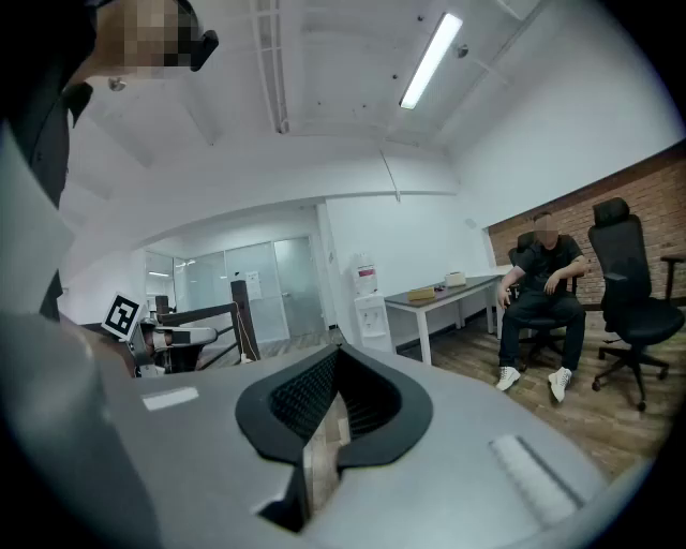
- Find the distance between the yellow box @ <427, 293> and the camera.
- 1.314 m
